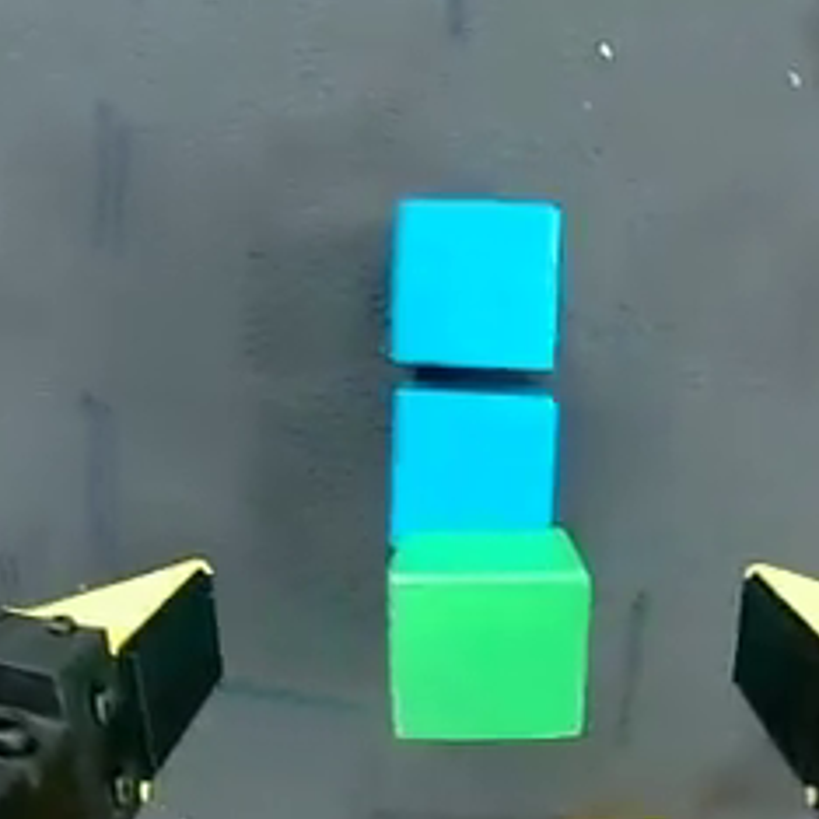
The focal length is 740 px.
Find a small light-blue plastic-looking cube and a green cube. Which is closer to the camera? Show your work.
Small light-blue plastic-looking cube: pixel (477, 257), depth ≈ 13.5 cm
Green cube: pixel (484, 603), depth ≈ 10.5 cm
Compare the depths: 10.5 < 13.5
Closer: green cube
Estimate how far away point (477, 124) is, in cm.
16.6
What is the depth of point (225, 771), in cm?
16.0
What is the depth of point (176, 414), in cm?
16.3
